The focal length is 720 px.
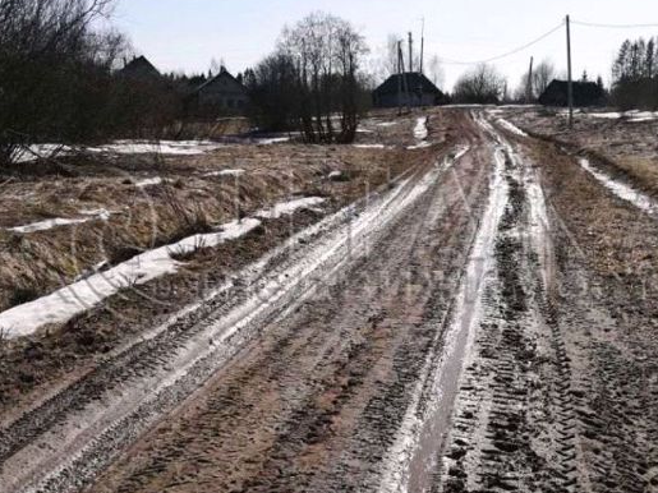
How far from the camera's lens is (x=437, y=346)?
557 centimetres

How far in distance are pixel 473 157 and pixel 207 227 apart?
14.1m

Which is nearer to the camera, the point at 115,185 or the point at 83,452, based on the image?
the point at 83,452

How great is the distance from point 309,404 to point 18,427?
168 cm

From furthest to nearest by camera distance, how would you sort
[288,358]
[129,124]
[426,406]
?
1. [129,124]
2. [288,358]
3. [426,406]

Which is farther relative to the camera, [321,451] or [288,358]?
[288,358]

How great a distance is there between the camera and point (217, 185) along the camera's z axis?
45.4 ft

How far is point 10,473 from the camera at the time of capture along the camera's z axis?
3835 mm

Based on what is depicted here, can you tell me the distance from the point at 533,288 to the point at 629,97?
215ft

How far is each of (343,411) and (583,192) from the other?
11771mm

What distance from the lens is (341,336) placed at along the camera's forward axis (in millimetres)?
5910

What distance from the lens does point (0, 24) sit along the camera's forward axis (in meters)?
13.5

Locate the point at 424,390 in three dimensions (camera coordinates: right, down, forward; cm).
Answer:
(64, 95, 473)

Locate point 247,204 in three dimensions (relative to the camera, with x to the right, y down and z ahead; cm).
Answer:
(-144, -74, 1312)

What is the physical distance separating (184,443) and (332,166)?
52.0ft

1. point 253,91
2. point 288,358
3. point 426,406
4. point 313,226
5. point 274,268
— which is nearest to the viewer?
point 426,406

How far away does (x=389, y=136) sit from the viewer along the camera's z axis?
37778mm

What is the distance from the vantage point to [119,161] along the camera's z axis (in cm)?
1773

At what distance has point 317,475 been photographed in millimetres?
3654

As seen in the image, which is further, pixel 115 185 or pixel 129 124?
pixel 129 124

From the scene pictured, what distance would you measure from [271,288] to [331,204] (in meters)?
6.16

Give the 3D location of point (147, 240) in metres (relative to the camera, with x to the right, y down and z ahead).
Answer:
(-2.43, -0.08, 10.05)

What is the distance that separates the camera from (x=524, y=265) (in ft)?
27.1
